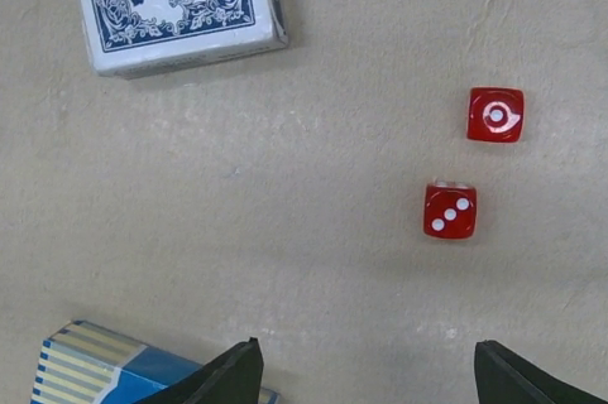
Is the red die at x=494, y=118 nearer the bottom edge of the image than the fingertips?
no
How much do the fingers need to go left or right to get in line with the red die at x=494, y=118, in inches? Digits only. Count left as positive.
-1.6
